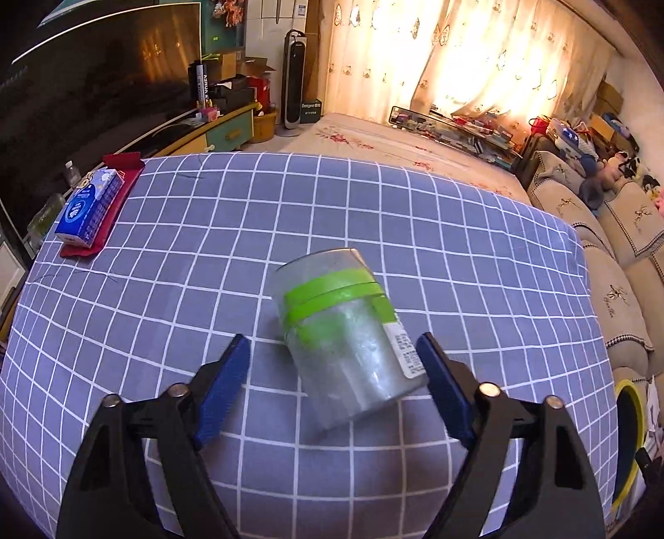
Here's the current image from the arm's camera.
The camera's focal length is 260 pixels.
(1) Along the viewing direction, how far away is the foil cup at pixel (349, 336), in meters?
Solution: 0.087 meters
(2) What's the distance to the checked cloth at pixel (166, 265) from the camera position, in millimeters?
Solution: 150 millimeters
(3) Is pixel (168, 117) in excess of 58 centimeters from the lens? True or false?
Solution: True
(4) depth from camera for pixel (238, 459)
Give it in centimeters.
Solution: 9.0 centimeters
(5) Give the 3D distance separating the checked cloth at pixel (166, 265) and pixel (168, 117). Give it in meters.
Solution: 1.649 meters
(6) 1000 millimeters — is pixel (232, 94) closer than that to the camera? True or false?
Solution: False
